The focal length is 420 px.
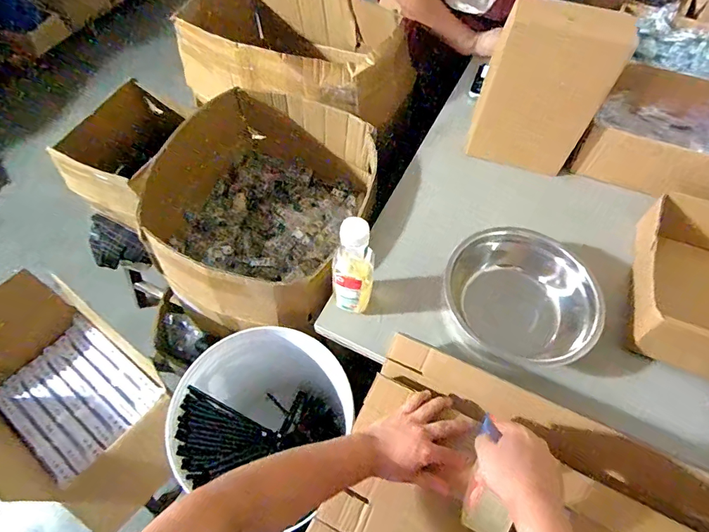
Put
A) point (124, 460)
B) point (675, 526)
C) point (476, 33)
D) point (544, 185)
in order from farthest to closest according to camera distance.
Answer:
point (476, 33), point (544, 185), point (124, 460), point (675, 526)

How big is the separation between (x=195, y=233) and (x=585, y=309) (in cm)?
79.4

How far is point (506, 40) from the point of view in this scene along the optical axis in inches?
30.18

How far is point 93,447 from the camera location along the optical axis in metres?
0.844

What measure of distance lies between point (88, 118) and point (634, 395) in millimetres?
1282

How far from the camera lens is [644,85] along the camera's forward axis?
92.6 cm

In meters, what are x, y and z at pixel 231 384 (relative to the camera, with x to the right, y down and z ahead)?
(-0.240, 0.231, 0.810)

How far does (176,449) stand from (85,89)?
0.797 metres

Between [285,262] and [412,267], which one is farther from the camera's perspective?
[285,262]

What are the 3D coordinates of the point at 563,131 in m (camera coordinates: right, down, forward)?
(0.416, -0.269, 0.831)

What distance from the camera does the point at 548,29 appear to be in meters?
0.744

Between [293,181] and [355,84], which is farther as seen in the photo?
[293,181]

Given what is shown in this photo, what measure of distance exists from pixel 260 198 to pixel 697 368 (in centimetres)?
93.6

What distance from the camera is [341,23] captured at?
127.4 cm

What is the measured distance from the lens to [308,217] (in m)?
1.064

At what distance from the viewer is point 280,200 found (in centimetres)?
107.1

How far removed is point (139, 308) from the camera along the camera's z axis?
1.539 metres

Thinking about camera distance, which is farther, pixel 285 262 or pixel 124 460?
pixel 285 262

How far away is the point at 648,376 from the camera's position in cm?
69.1

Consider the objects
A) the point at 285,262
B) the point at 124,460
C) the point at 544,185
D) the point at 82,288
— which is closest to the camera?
the point at 124,460

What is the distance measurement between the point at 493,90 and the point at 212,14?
0.901 m

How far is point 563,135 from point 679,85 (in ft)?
1.044

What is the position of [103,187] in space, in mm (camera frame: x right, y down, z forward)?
(-626, -196, 1038)
